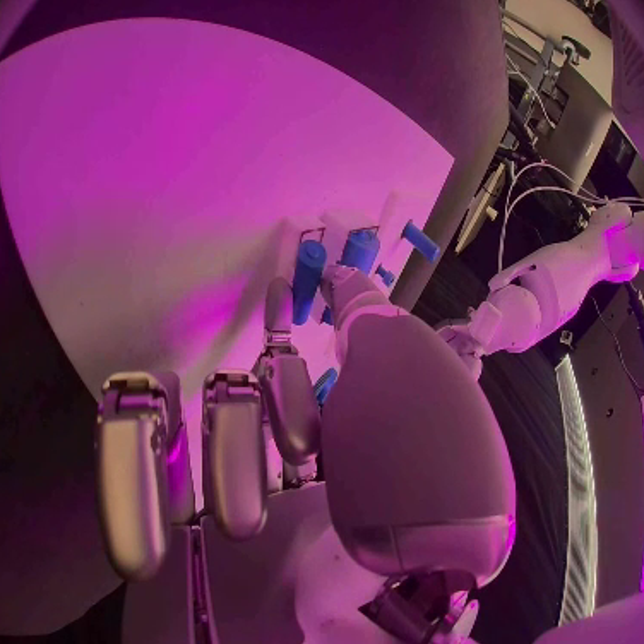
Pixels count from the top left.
What's the distance to pixel (463,144) from the camera position, in cm? No need to be exact.
27 cm
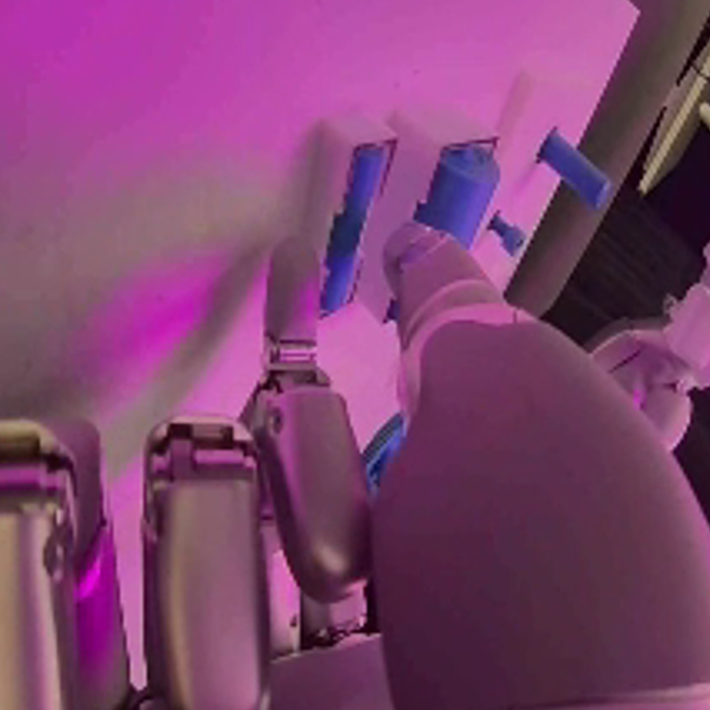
What's the distance to pixel (295,41) from the camera position, in cm? No need to be exact.
10 cm
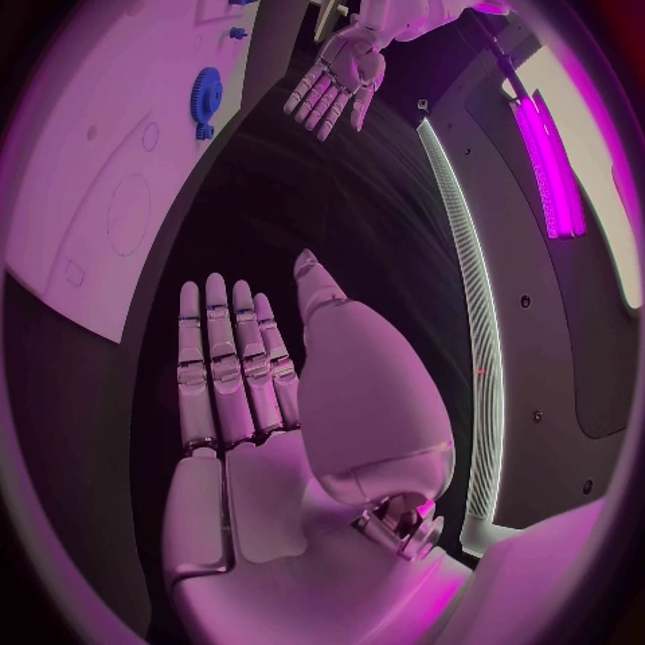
What's the distance to pixel (473,309) from the camera position, in cm? No need to be exact.
118 cm
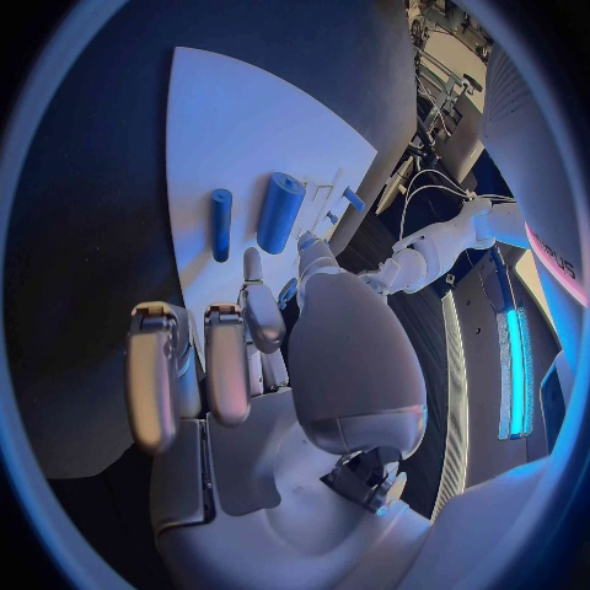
What's the distance to pixel (287,191) from the camera position, in cm? No need to be exact.
11 cm
